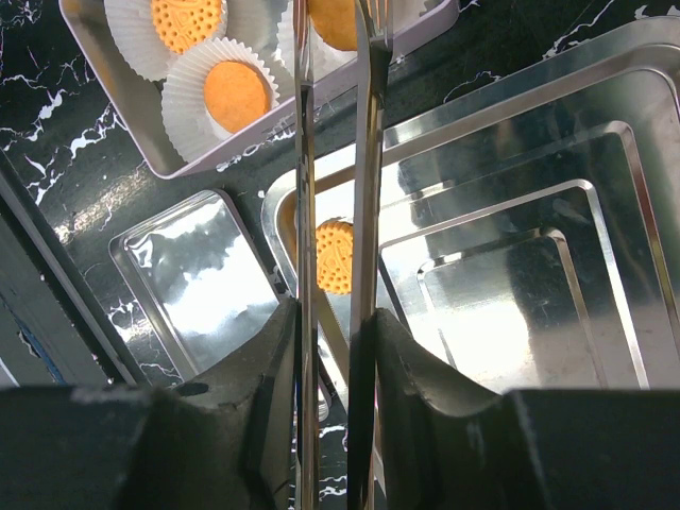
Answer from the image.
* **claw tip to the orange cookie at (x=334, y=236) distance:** 12 cm.
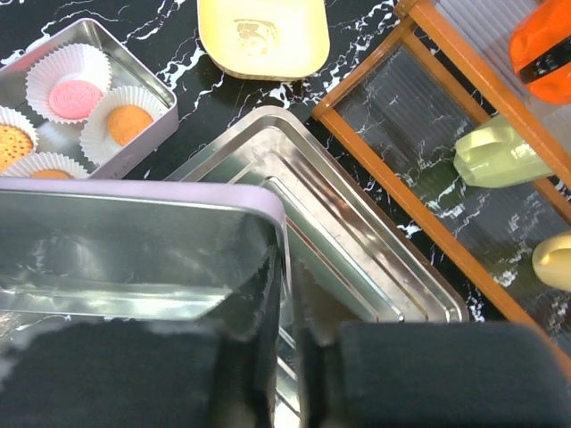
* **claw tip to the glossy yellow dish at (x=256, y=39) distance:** 35 cm.
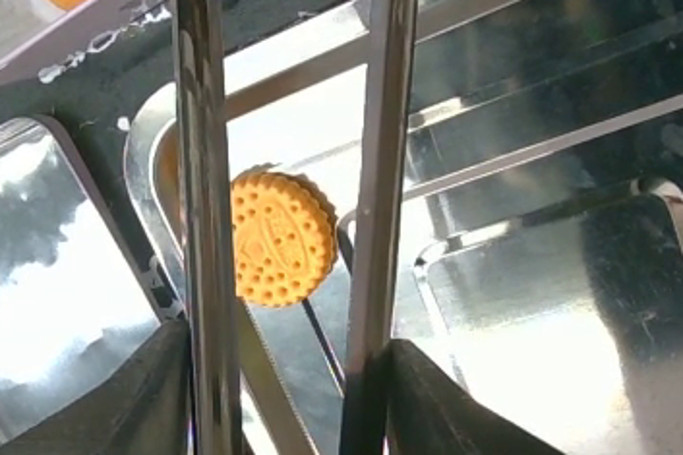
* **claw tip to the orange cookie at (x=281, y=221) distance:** 12 cm.
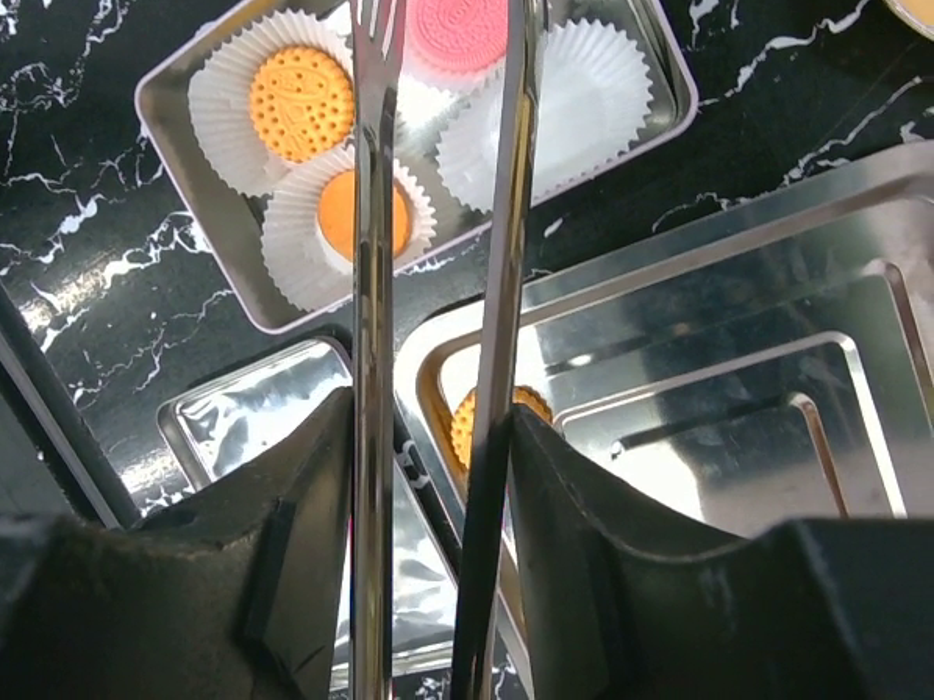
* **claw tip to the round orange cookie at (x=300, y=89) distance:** 18 cm.
